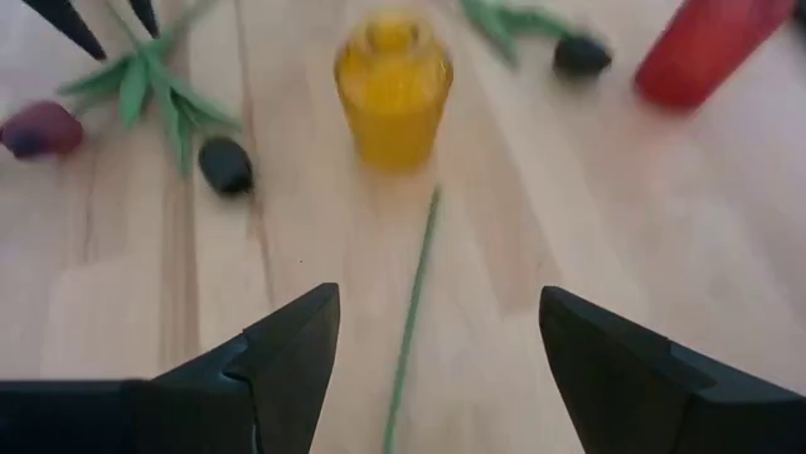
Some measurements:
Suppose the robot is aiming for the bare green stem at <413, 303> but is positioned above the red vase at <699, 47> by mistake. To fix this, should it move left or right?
left

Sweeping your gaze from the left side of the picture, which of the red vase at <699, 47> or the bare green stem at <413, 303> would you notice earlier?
the bare green stem

